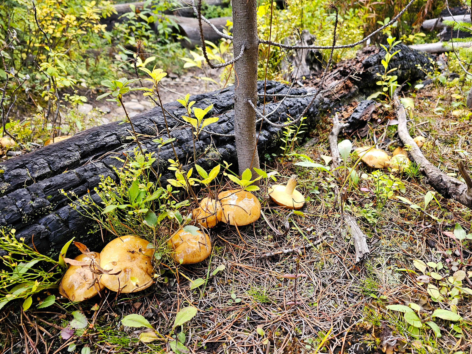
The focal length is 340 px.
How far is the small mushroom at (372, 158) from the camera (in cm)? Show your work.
Edges: (354, 151), (388, 160)
Real size ≈ 9.3 cm
Size in pixels = √((388 - 354)² + (160 - 151)²) = 35 px
Distance from the camera = focal length · real size / size in pixels = 340 · 9.3 / 35 = 90.3 cm
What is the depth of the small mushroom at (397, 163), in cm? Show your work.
Edges: (391, 171), (408, 157)
Real size ≈ 5.8 cm
Size in pixels = √((408 - 391)² + (171 - 157)²) = 22 px
Distance from the camera = focal length · real size / size in pixels = 340 · 5.8 / 22 = 89.6 cm
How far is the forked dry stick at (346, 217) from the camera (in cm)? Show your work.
Edges: (335, 114), (358, 261)
Real size ≈ 32.0 cm
Size in pixels = √((358 - 335)² + (261 - 114)²) = 149 px
Distance from the camera = focal length · real size / size in pixels = 340 · 32.0 / 149 = 73.0 cm
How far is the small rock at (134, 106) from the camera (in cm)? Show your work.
Edges: (123, 104), (144, 108)
Real size ≈ 10.0 cm
Size in pixels = √((144 - 123)² + (108 - 104)²) = 21 px
Distance from the camera = focal length · real size / size in pixels = 340 · 10.0 / 21 = 161.9 cm
